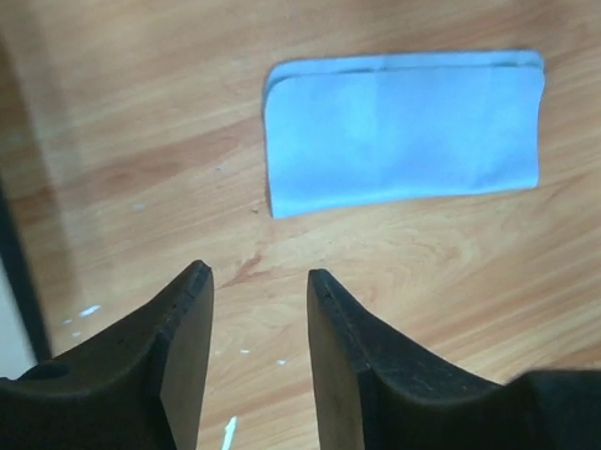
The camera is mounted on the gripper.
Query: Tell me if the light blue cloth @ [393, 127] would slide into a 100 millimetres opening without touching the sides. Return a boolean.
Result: True
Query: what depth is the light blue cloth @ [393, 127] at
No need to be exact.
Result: 25 centimetres.
